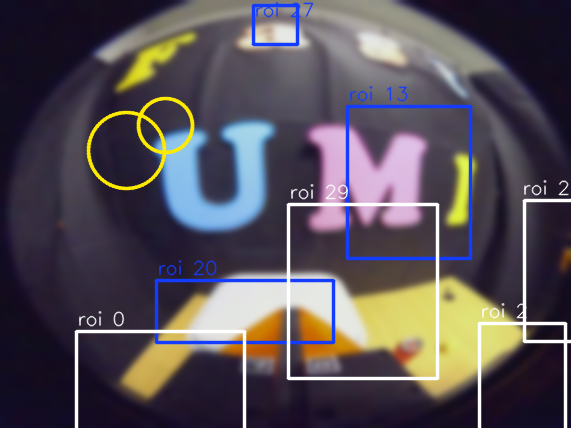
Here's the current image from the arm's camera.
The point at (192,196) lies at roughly 469 mm from the camera.
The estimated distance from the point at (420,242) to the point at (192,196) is 730 mm.
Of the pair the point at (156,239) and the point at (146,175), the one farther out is the point at (156,239).
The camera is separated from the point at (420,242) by 524 mm.
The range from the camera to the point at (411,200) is 476 mm.
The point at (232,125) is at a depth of 419 mm.
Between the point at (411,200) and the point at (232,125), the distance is 550 mm.
